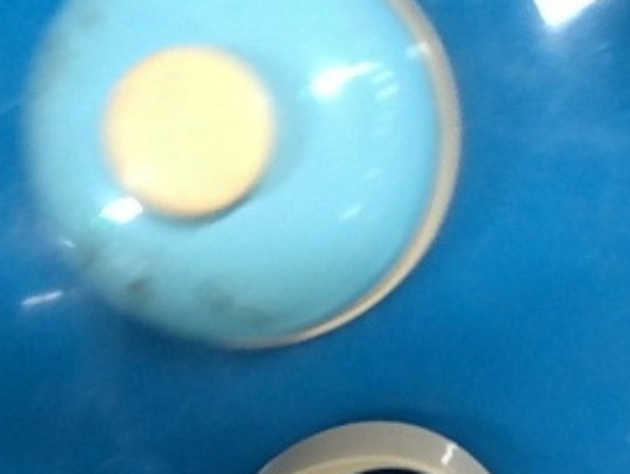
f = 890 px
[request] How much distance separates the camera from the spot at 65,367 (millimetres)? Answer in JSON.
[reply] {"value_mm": 164}
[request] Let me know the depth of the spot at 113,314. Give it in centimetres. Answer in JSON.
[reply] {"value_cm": 16.1}
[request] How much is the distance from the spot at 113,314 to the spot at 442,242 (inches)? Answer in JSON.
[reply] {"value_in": 2.3}
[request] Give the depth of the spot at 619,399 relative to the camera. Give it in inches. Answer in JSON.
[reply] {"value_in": 5.7}
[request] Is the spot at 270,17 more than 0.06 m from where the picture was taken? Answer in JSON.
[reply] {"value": true}
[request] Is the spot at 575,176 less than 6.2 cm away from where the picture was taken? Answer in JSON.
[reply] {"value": false}
